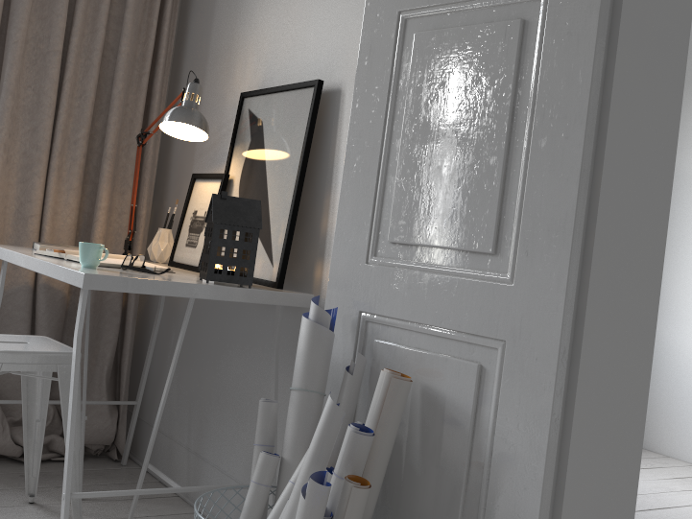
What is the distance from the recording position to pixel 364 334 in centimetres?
200

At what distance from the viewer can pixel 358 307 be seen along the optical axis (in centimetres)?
201

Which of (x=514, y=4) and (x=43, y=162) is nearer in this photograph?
(x=514, y=4)

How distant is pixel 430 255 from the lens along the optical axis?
6.14ft

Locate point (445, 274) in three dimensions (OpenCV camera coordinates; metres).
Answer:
(0.21, 0.03, 1.83)

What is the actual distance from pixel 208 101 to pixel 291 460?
1.68 metres

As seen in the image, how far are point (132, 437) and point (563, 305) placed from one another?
2.27 meters

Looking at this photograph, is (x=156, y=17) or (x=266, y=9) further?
(x=156, y=17)

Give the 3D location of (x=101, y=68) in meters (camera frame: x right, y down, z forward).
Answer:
(-0.95, -0.74, 3.28)

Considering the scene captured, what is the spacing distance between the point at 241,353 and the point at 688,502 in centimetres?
229

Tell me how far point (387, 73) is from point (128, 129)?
161 cm

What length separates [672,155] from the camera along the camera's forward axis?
5.75ft

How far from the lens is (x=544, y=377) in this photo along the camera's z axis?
1.63 m

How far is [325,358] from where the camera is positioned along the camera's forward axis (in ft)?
6.38

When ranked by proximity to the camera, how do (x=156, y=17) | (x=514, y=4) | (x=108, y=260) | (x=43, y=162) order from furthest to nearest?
1. (x=156, y=17)
2. (x=43, y=162)
3. (x=108, y=260)
4. (x=514, y=4)

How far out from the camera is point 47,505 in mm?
2713

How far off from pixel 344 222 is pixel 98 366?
1569 millimetres

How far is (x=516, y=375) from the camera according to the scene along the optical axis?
65.9 inches

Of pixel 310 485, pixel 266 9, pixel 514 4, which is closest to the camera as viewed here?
pixel 310 485

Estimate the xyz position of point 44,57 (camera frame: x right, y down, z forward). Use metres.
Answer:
(-1.11, -0.75, 3.11)

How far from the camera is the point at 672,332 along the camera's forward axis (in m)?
4.90

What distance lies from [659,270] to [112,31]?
238 cm

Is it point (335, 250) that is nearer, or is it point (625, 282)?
point (625, 282)
